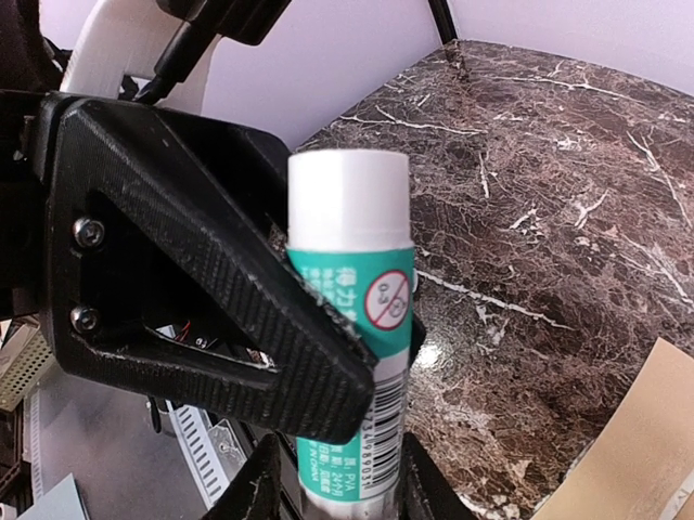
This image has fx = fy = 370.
the glue stick seen at (364,284) / the surface at (492,419) distance:
266 mm.
true distance the surface at (176,93) to the surface at (249,24):
33 mm.
sensor-to-glue stick seen at (364,284) distance:
58 mm.
range to the surface at (283,155):
108 mm.
the surface at (240,432) observed depth:
342 mm.
the surface at (249,24) distance from viewpoint:
83 mm.
deeper of the surface at (176,93) and the surface at (215,440):
The surface at (215,440).
